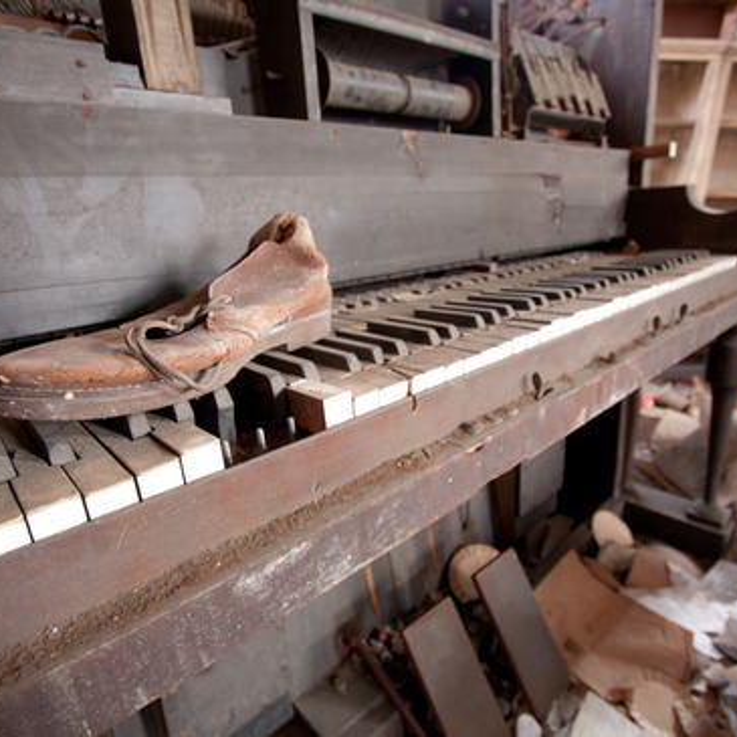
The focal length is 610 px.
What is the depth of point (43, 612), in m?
0.365
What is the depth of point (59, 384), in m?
0.407
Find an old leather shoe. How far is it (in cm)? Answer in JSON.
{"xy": [174, 338], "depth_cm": 45.3}
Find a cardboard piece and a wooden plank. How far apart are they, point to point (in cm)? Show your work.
Cardboard piece: at (608, 630), depth ≈ 117.0 cm
Wooden plank: at (523, 633), depth ≈ 105.6 cm
Gap in the image plane ≈ 19.7 cm
Depth gap = 117.0 − 105.6 = 11.4 cm
Distance = √(gap in the image plane² + depth gap²) = √(19.7² + 11.4²) = 22.8 cm
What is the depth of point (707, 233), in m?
1.266
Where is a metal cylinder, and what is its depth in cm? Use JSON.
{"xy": [392, 93], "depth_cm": 95.1}
